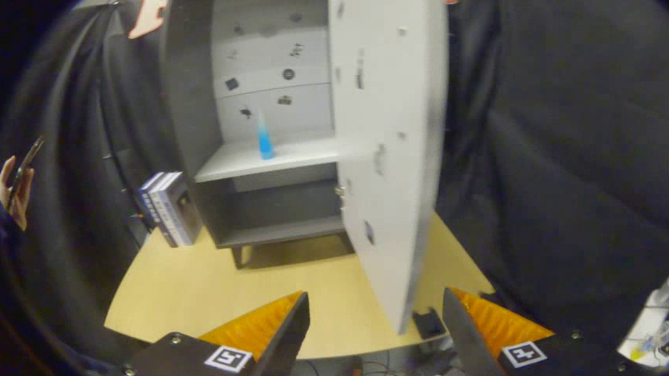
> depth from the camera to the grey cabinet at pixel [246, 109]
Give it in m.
0.704 m
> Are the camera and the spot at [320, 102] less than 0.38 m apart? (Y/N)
N
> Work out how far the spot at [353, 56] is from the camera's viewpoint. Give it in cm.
30.4 cm
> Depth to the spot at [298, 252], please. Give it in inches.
27.0 in
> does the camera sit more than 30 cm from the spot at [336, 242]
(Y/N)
Y
